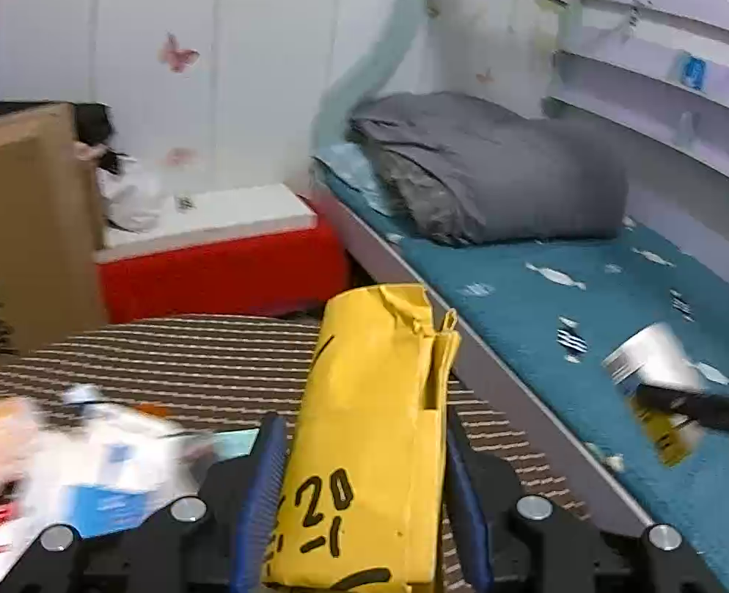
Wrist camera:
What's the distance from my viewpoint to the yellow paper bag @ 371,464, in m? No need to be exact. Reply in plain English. In camera coordinates, the yellow paper bag @ 371,464 has a depth of 0.10 m.
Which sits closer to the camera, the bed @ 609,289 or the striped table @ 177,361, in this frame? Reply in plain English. Of the bed @ 609,289 and the striped table @ 177,361, nearest the camera position is the striped table.
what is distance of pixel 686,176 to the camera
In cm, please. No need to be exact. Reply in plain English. From the viewpoint of this photo, pixel 686,176 is 134 cm away.
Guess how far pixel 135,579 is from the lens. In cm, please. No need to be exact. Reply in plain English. The distance from the camera to pixel 135,579 is 5 cm.
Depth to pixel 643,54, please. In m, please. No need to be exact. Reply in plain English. The distance from the camera to pixel 643,54 is 1.32 m.
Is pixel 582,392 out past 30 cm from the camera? yes
